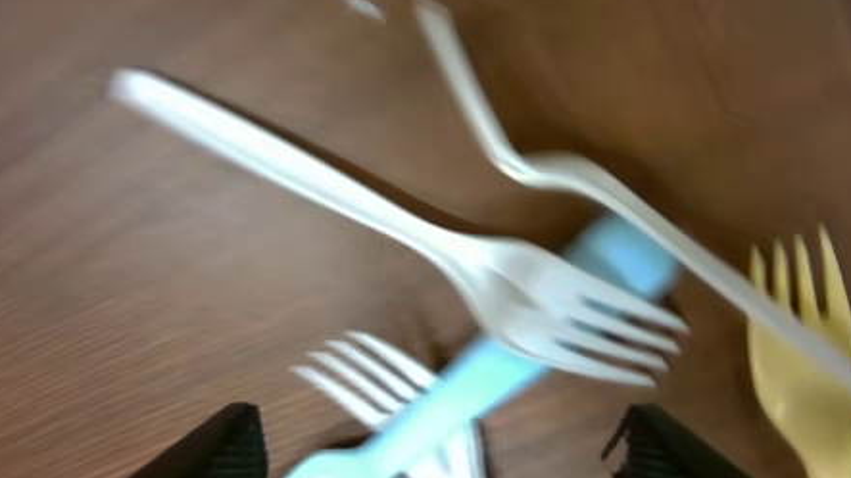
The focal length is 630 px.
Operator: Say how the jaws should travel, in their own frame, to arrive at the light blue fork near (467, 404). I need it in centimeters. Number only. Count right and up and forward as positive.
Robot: 0.6, -4.9, 5.8
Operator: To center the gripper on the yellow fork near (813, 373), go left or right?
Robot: right
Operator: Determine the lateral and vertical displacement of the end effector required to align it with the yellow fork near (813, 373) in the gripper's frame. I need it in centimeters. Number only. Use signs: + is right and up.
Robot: 9.1, -3.1
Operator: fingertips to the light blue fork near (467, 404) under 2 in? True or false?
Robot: false
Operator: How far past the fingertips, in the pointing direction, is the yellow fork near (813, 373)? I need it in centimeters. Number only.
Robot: 5.0
